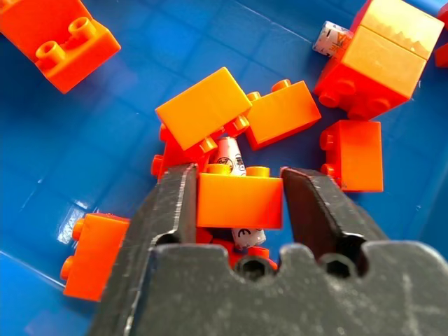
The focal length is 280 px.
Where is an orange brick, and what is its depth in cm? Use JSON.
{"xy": [232, 201], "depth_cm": 9.7}
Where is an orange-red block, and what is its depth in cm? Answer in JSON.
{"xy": [351, 143], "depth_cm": 12.0}
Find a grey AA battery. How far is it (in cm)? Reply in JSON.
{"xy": [227, 154], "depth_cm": 12.0}
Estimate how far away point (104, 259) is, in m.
0.104
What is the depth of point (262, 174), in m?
0.103
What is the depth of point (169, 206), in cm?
7.0
